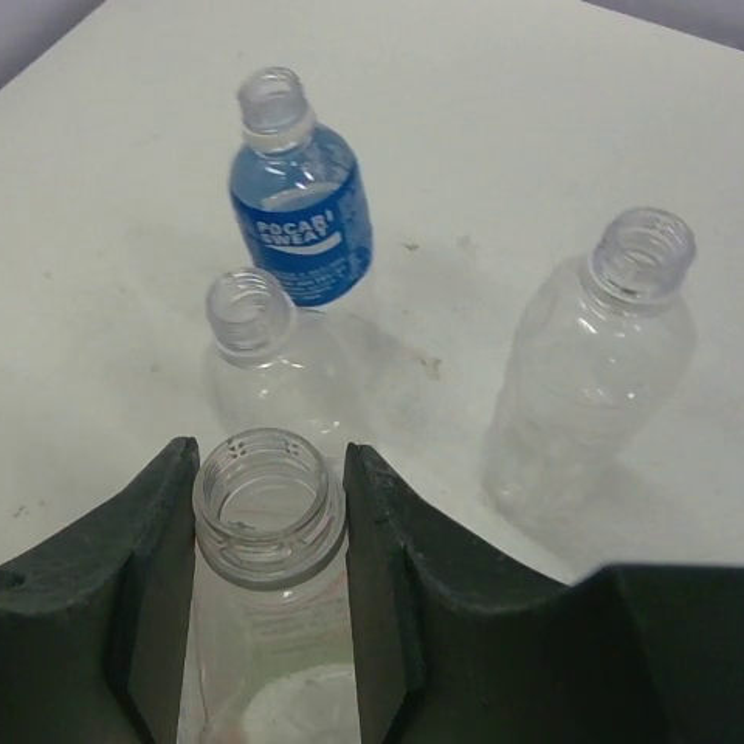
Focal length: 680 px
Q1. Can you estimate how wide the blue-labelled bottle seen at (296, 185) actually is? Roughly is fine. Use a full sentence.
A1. To grasp the blue-labelled bottle seen at (296, 185), the gripper must open about 6 cm.

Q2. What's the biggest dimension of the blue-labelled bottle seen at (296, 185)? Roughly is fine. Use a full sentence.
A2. The longest measurement of the blue-labelled bottle seen at (296, 185) is around 12 cm.

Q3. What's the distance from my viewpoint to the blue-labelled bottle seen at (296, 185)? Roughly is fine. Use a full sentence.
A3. The z-distance from the camera to the blue-labelled bottle seen at (296, 185) is 29 cm.

